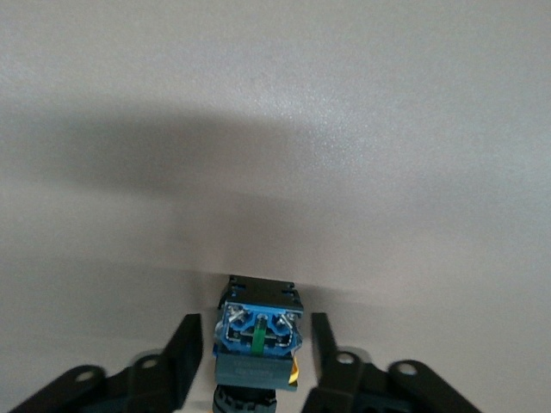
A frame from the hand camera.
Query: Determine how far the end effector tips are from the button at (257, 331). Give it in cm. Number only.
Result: 3.0
